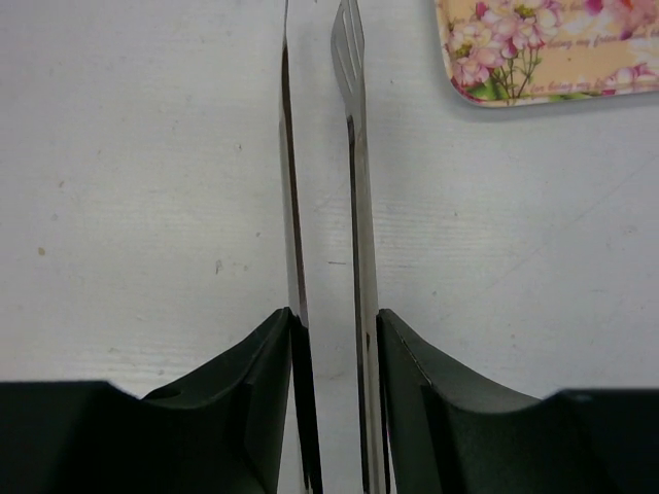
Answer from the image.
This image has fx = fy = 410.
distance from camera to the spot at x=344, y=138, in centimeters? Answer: 21.9
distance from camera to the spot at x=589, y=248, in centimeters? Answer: 20.7
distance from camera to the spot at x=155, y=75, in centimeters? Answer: 22.9
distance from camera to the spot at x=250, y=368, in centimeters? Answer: 8.9
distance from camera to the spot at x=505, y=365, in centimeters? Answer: 20.4
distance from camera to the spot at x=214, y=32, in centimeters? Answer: 23.0
